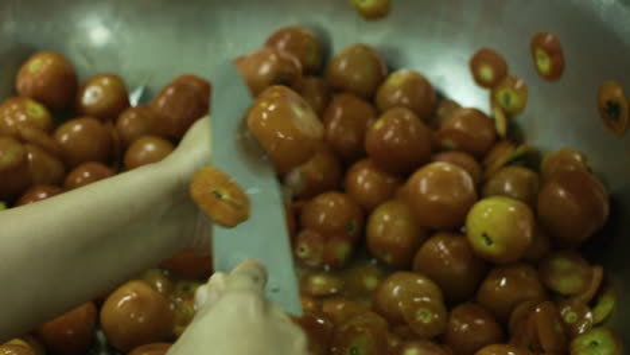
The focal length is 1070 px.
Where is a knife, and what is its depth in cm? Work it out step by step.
Location: (257, 188)
Edges: (220, 67), (284, 309)
Apparent size = √((284 - 220)² + (309 - 67)²) = 250 px
True size ≈ 17.6 cm
Depth = focal length × true size / apparent size = 1070 × 17.6 / 250 = 75.3 cm
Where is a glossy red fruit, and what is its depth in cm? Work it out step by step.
Location: (399, 141)
Edges: (372, 125), (428, 160)
Apparent size = √((428 - 372)² + (160 - 125)²) = 66 px
True size ≈ 5.8 cm
Depth = focal length × true size / apparent size = 1070 × 5.8 / 66 = 94.0 cm
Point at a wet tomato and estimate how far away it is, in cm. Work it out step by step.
Location: (286, 127)
Edges: (265, 90), (304, 162)
Apparent size = √((304 - 265)² + (162 - 90)²) = 82 px
True size ≈ 6.4 cm
Depth = focal length × true size / apparent size = 1070 × 6.4 / 82 = 83.5 cm
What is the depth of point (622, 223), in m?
0.85
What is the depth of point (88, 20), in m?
1.11
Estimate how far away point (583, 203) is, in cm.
83.7
